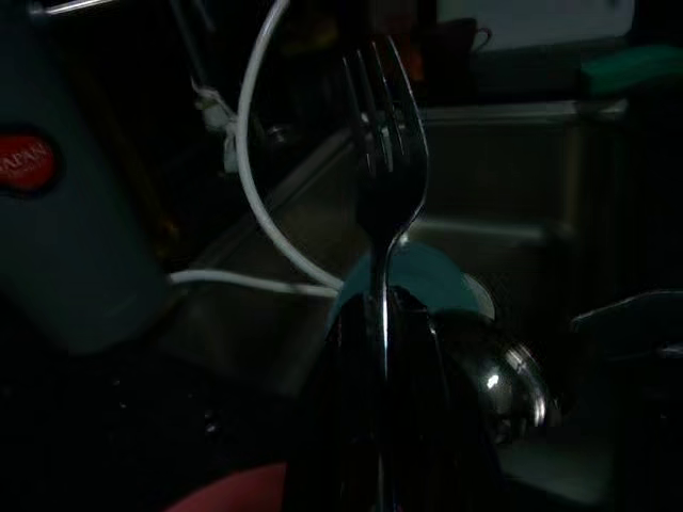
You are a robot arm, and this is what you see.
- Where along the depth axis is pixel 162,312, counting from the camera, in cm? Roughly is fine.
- about 39 cm
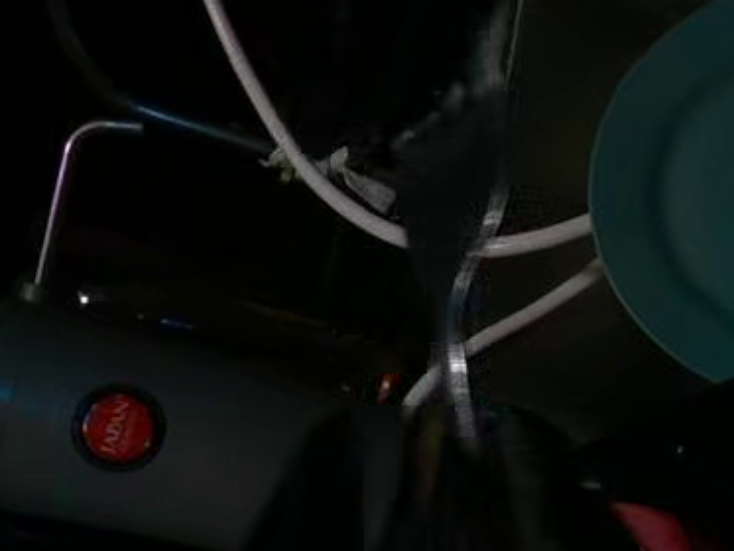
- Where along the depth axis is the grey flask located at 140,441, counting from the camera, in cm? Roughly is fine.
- about 43 cm
